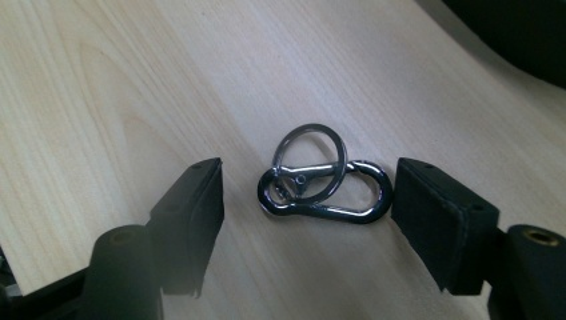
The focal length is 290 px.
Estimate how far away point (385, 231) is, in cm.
10.8
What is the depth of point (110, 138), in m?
0.123
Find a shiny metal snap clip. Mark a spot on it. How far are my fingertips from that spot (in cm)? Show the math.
Where the fingertips would meet: at (305, 176), depth ≈ 11.2 cm
Shiny metal snap clip: at (298, 204), depth ≈ 10.7 cm
Forward = object depth − fingertip depth = 10.7 − 11.2 = -0.5 cm
Right of the fingertips ≈ -0.3 cm
Down from the fingertips ≈ 1.0 cm
Total distance = √(forward² + right² + down²) = √((-0.5)² + (-0.3)² + 1.0²) = 1.2 cm
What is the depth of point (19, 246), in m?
0.118
